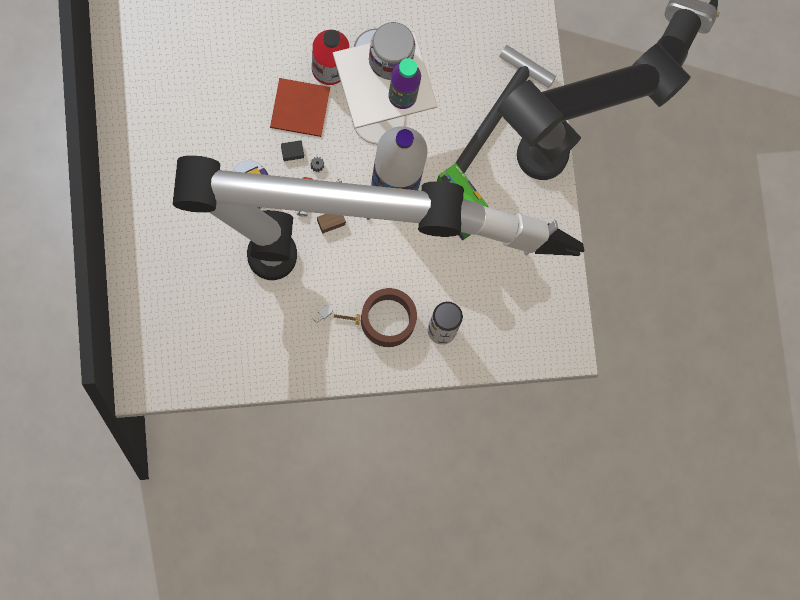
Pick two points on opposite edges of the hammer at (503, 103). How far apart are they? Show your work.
True size ≈ 25.0 cm
Edge pixels: (462, 170), (531, 60)
Size in pixels = sqrt((531 - 462)^2 + (170 - 60)^2) = 130 px
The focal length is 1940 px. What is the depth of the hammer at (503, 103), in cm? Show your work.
Depth = focal length * true size / size in pixels = 1940 * 25.0 / 130 = 373.1 cm
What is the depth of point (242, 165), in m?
3.46
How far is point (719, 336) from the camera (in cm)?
446.0
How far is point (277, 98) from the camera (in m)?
3.60
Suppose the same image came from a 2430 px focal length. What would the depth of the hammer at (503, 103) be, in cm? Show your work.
Depth = focal length * true size / size in pixels = 2430 * 25.0 / 130 = 467.3 cm
